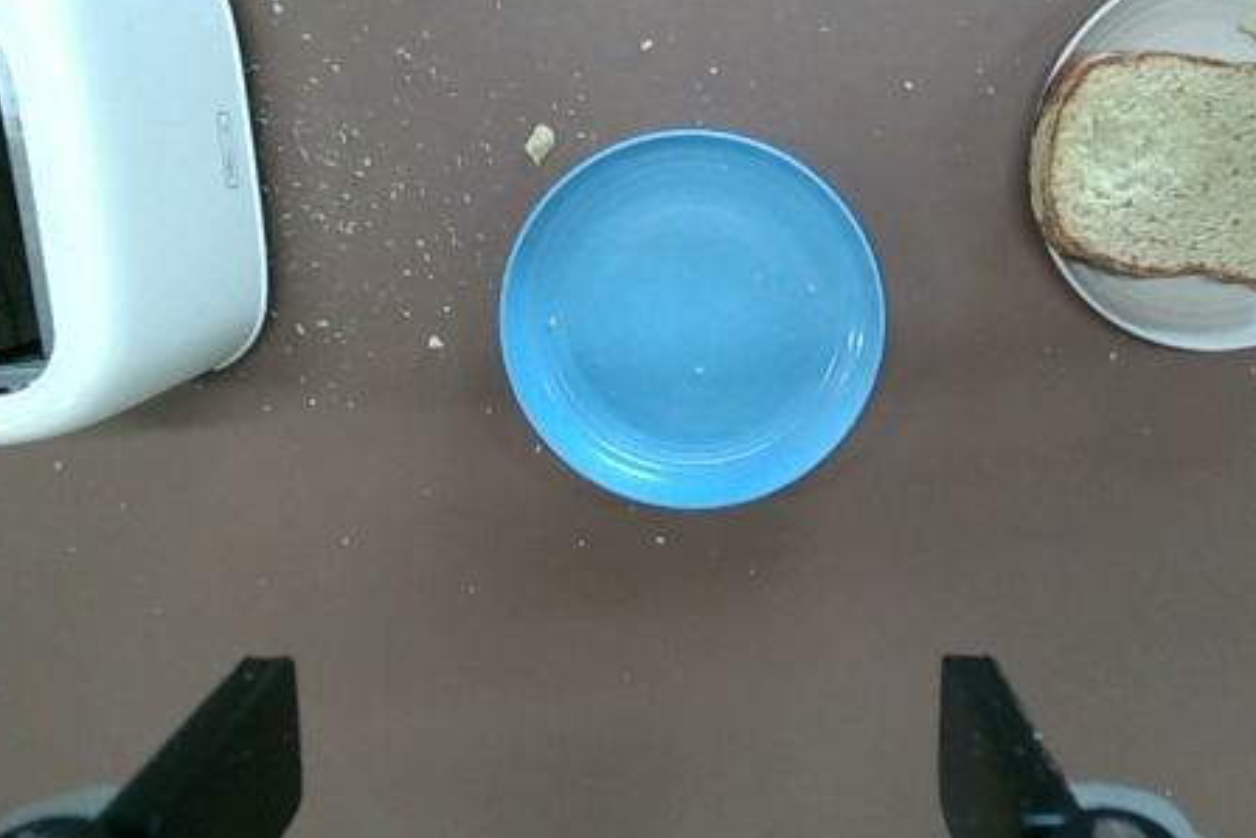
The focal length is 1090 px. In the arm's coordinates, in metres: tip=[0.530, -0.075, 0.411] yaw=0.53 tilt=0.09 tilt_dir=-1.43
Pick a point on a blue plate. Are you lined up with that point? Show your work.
Blue plate: at (692, 285)
Where the gripper would land: (700, 251)
Error right in the picture ≈ -0.005 m
Error up in the picture ≈ -0.018 m
Picture right, in the arm's axes = (cos(yaw), sin(yaw)) = (cos(0.53), sin(0.53)) = (0.863, 0.506)
Picture up, in the arm's axes = (-sin(yaw), cos(yaw)) = (-0.506, 0.863)
Move = error right × picture right + error up × picture up = -0.005 × (0.863, 0.506) + (-0.018) × (-0.506, 0.863) = (0.005, -0.018) m
New position = tip + move = (0.530, -0.075) + (0.005, -0.018) = (0.535, -0.093) m
Distance to move = √(0.005² + (-0.018)²) = 0.019 m
Lined up (within 0.02 m)? 0.019 < 0.02, so yes
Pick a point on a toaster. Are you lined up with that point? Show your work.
Toaster: at (49, 43)
Where the gripper would land: (700, 251)
Error right in the picture ≈ -0.242 m
Error up in the picture ≈ 0.108 m
Picture right, in the arm's axes = (cos(yaw), sin(yaw)) = (cos(0.53), sin(0.53)) = (0.863, 0.506)
Picture up, in the arm's axes = (-sin(yaw), cos(yaw)) = (-0.506, 0.863)
Move = error right × picture right + error up × picture up = -0.242 × (0.863, 0.506) + 0.108 × (-0.506, 0.863) = (-0.263, -0.029) m
New position = tip + move = (0.530, -0.075) + (-0.263, -0.029) = (0.267, -0.104) m
Distance to move = √((-0.263)² + (-0.029)²) = 0.265 m
Lined up (within 0.02 m)? 0.265 ≥ 0.02, so no
